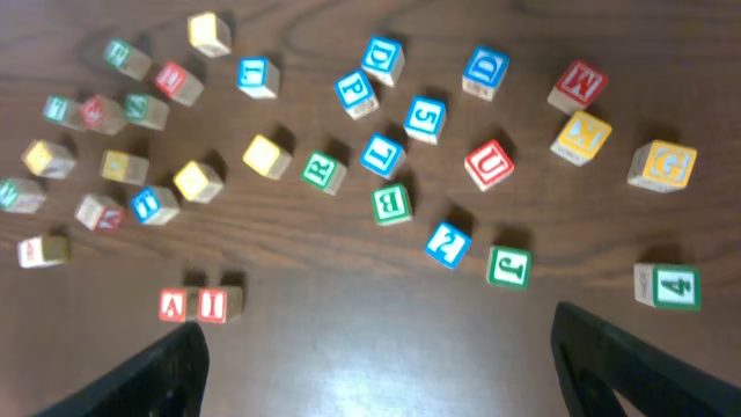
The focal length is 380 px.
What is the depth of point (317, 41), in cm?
39.8
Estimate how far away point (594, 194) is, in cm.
32.1
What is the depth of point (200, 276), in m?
0.407
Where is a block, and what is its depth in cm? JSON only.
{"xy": [662, 163], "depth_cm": 28.4}
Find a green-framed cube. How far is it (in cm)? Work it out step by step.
Pixel: (511, 261)
Edge pixels: (487, 264), (530, 270)
Size in the image = √((530 − 487)² + (270 − 264)²) = 43 px
True size ≈ 3.3 cm
Depth = focal length × true size ÷ size in the image = 380 × 3.3 ÷ 43 = 29.2 cm
